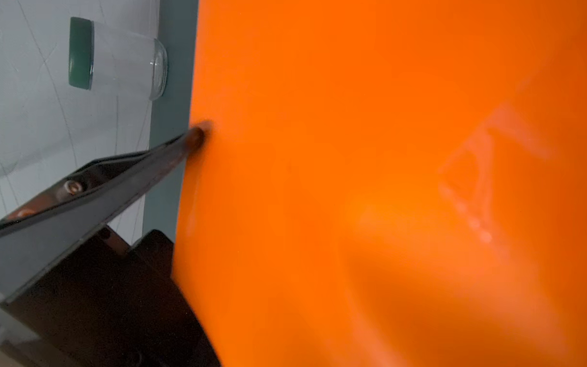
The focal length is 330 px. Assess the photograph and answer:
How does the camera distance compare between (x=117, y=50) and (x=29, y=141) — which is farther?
(x=29, y=141)

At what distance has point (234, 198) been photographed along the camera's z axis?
0.274 ft

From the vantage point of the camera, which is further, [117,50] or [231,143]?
[117,50]

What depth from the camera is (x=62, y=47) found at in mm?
526

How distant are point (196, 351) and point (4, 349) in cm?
7.0

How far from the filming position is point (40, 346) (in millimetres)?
122

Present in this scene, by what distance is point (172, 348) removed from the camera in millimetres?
153

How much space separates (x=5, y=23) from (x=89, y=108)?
137 millimetres

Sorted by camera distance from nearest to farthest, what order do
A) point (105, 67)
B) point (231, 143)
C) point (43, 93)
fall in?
point (231, 143) < point (105, 67) < point (43, 93)

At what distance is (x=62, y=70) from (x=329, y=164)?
623 mm

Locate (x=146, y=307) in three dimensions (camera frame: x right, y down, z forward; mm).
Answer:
(-67, 54, 153)

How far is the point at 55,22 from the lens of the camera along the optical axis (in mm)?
515

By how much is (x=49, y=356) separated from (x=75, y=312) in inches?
0.60

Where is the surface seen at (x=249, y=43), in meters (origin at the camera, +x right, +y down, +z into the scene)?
(-0.011, -0.033, 0.084)

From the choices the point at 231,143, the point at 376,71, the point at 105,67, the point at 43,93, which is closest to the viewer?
the point at 376,71

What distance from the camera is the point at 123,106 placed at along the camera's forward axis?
58.7 centimetres

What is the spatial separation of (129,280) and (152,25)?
54.3cm

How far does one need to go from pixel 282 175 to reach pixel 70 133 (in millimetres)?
616

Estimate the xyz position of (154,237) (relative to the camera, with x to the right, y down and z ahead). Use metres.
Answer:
(-0.072, 0.027, 0.173)

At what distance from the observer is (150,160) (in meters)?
0.111

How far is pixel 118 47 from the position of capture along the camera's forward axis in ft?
1.468

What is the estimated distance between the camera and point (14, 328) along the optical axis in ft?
0.390
